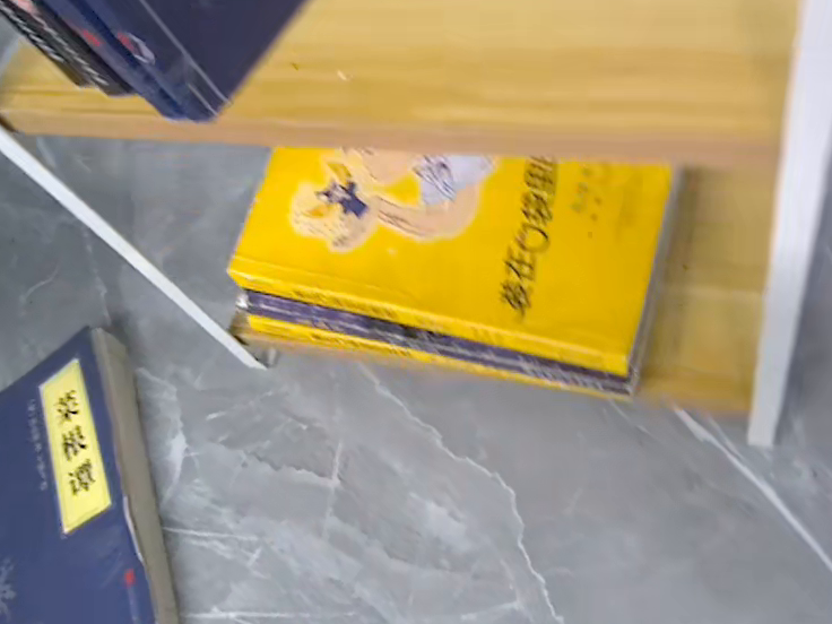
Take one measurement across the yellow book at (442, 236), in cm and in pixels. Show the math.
Actual span: about 20.9 cm
Opposite edges: (254, 201), (654, 276)
Span in the image = sqrt((654 - 254)^2 + (276 - 201)^2) = 407 px
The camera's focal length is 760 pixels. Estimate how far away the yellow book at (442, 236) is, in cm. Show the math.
Depth = focal length * actual span / span in the image = 760 * 20.9 / 407 = 39.0 cm
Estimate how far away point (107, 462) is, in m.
0.421
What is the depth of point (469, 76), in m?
0.239
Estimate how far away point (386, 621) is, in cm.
37.1
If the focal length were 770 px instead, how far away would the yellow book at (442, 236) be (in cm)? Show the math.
Depth = focal length * actual span / span in the image = 770 * 20.9 / 407 = 39.5 cm
